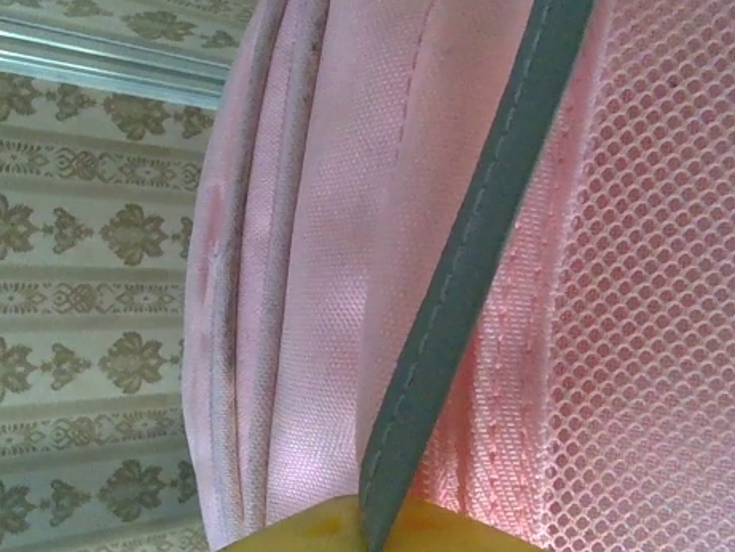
Who is nearer to the camera, the spot at 43,404 or the grey strip at 483,224? Tell me briefly.
Answer: Should be the grey strip at 483,224.
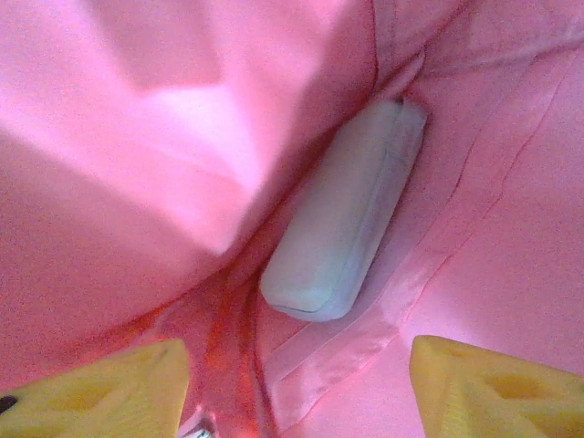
Who is nearer to the camera, the spot at 175,378 or the spot at 545,414? Tell me briefly.
Answer: Should be the spot at 545,414.
